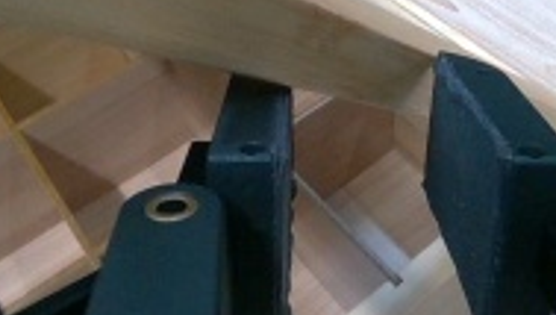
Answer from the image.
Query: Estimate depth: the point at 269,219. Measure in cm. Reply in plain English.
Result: The camera sees the point at 269,219 at a depth of 7.5 cm.
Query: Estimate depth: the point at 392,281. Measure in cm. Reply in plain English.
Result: The camera sees the point at 392,281 at a depth of 20.0 cm.
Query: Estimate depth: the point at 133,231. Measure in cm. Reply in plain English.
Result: The camera sees the point at 133,231 at a depth of 6.5 cm.
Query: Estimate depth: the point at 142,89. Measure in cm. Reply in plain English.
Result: The camera sees the point at 142,89 at a depth of 27.5 cm.
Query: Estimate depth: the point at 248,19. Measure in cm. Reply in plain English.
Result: The camera sees the point at 248,19 at a depth of 7.7 cm.
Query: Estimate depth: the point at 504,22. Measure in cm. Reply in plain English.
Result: The camera sees the point at 504,22 at a depth of 36.1 cm.
